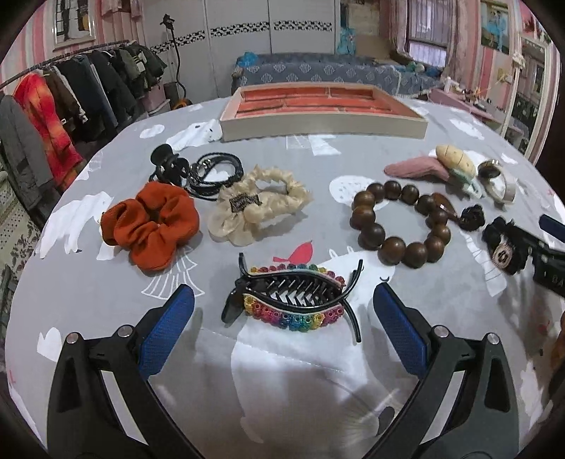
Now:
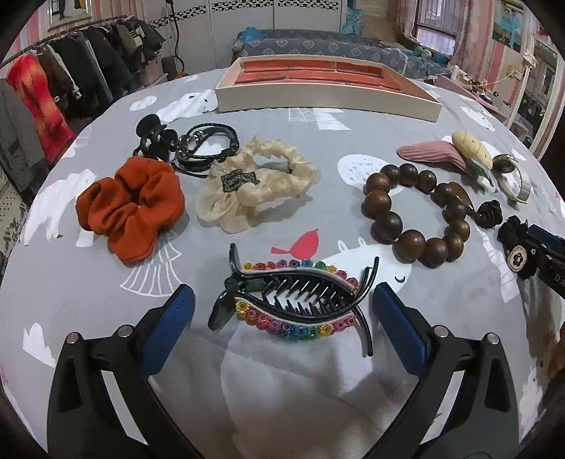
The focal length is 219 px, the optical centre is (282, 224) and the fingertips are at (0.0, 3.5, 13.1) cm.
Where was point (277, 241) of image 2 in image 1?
[277, 251]
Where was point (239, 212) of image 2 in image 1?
[245, 228]
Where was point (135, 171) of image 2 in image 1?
[154, 194]
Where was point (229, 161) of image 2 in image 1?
[235, 186]
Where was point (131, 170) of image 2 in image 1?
[150, 193]
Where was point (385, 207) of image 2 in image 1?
[369, 219]
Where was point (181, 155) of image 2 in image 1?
[192, 181]
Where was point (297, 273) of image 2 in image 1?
[293, 274]
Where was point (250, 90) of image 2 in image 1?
[252, 121]
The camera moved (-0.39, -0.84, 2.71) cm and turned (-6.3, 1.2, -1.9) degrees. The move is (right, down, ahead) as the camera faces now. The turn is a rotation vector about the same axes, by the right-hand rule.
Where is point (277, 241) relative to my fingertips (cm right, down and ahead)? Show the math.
Match in image 1: (277, 251)
Lens distortion: too large to triangulate
Depth ≈ 13.7 cm
Right of the camera = (x − centre x) × depth ÷ focal length = (277 − 282) × 13.7 ÷ 219 = -0.3 cm
Down from the camera = (y − centre y) × depth ÷ focal length = (241 − 224) × 13.7 ÷ 219 = 1.1 cm
From the fingertips = (right, down, depth) − fingertips = (-0.3, 1.1, 13.7) − (0.0, 3.5, 13.1) = (-0.3, -2.4, 0.6) cm
If I closed now, would that point be between the fingertips? no
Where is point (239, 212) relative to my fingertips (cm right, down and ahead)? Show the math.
Match in image 1: (245, 228)
Lens distortion: small
Corrected for the turn = (245, 228) rotated by (6.3, -1.2, 1.9) degrees = (240, 203)
Parallax in y = 203 − 212 = -9 px, too small to triangulate
Depth ≈ 13.9 cm
Right of the camera = (x − centre x) × depth ÷ focal length = (239 − 282) × 13.9 ÷ 219 = -2.7 cm
Down from the camera = (y − centre y) × depth ÷ focal length = (212 − 224) × 13.9 ÷ 219 = -0.8 cm
From the fingertips = (right, down, depth) − fingertips = (-2.7, -0.8, 13.9) − (0.0, 3.5, 13.1) = (-2.7, -4.3, 0.8) cm
If I closed now, would that point be between the fingertips? no
